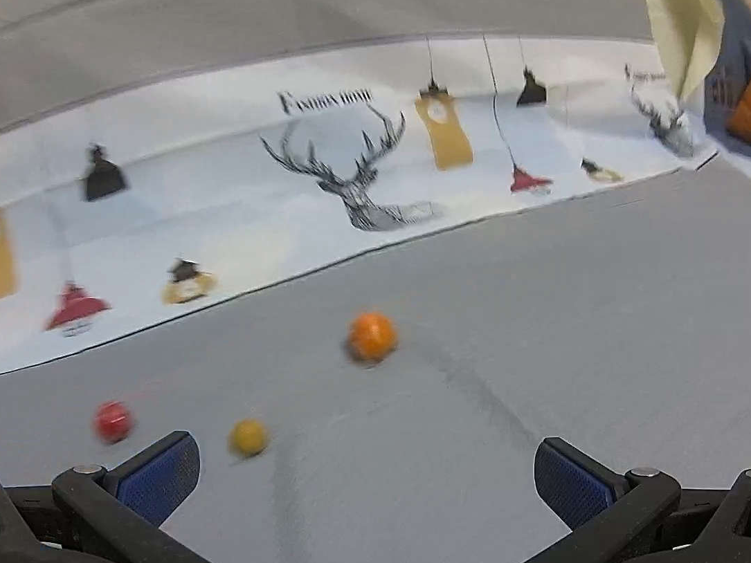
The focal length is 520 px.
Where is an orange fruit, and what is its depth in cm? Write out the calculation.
Pixel: (374, 338)
Opposite edges: (372, 312), (372, 361)
Size in the image = 361 − 312 = 49 px
Physical size ≈ 4.1 cm
Distance from the camera = focal length × physical size ÷ size in the image = 520 × 4.1 ÷ 49 = 43.5 cm
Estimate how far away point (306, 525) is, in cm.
30.4
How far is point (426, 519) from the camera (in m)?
0.300
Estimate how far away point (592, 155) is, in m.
0.752
